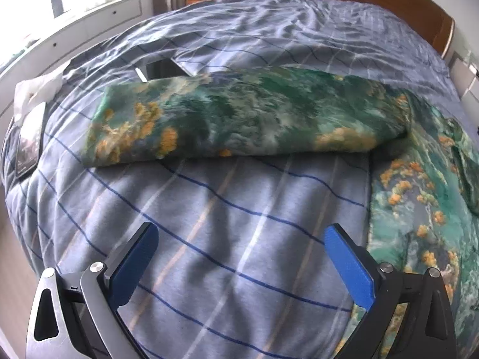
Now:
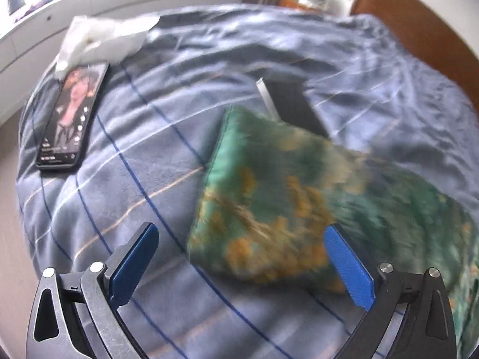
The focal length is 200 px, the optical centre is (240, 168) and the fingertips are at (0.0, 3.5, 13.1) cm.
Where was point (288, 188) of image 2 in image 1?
[134, 108]
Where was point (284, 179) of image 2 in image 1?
[133, 105]
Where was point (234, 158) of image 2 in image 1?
[102, 108]
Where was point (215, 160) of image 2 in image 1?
[95, 114]
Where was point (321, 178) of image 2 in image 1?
[161, 95]
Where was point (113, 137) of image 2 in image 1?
[53, 135]
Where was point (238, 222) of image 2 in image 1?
[103, 134]
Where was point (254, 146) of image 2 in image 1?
[115, 98]
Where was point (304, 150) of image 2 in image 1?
[151, 87]
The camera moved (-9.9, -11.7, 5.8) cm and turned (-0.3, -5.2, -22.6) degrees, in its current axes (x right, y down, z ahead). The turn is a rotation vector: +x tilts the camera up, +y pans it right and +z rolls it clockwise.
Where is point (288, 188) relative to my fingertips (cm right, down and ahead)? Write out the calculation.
In image 1: (134, 108)
Lens distortion: too large to triangulate
Depth ≈ 13.7 cm
Right of the camera = (x − centre x) × depth ÷ focal length = (288 − 240) × 13.7 ÷ 200 = 3.3 cm
Down from the camera = (y − centre y) × depth ÷ focal length = (188 − 168) × 13.7 ÷ 200 = 1.4 cm
Offset = (right, down, depth) − fingertips = (3.3, 1.4, 13.7) − (0.0, 3.5, 13.1) = (3.3, -2.1, 0.6) cm
Between the fingers? no
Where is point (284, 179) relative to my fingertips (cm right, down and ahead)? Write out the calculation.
In image 1: (133, 105)
Lens distortion: too large to triangulate
Depth ≈ 14.1 cm
Right of the camera = (x − centre x) × depth ÷ focal length = (284 − 240) × 14.1 ÷ 200 = 3.1 cm
Down from the camera = (y − centre y) × depth ÷ focal length = (179 − 168) × 14.1 ÷ 200 = 0.8 cm
Offset = (right, down, depth) − fingertips = (3.1, 0.8, 14.1) − (0.0, 3.5, 13.1) = (3.1, -2.7, 1.0) cm
Between the fingers? no
